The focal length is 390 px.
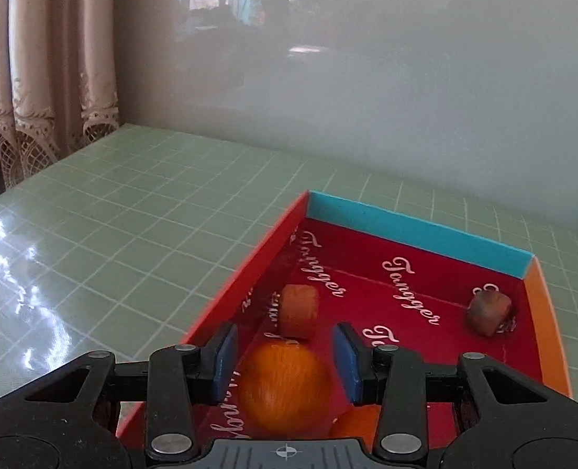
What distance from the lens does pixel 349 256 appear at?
0.276m

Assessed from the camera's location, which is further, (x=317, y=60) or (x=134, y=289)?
(x=317, y=60)

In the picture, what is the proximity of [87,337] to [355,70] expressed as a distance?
402mm

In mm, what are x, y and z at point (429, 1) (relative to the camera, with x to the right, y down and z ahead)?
(160, -265, 367)

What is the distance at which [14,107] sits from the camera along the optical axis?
44.2 cm

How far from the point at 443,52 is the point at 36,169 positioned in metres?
0.577

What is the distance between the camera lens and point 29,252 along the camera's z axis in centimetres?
26.3

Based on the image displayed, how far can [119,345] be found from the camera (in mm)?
207

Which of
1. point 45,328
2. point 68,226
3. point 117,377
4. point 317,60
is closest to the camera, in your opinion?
point 117,377

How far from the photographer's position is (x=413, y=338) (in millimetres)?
234

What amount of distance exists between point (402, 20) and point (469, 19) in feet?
0.261

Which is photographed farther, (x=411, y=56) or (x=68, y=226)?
(x=411, y=56)

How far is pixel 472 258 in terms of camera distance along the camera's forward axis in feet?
0.799

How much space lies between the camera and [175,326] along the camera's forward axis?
0.226 metres

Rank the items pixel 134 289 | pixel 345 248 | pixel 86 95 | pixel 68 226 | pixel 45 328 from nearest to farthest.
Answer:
pixel 45 328 → pixel 134 289 → pixel 345 248 → pixel 68 226 → pixel 86 95

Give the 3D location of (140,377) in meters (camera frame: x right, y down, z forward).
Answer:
(-0.037, 0.036, 0.088)

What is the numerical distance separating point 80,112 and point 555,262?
2.167 feet

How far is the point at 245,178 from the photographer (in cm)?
40.2

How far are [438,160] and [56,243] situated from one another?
1.390ft

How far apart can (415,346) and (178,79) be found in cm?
48.5

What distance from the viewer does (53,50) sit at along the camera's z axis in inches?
17.74

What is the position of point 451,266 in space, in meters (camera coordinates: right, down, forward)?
(0.112, 0.022, 0.253)
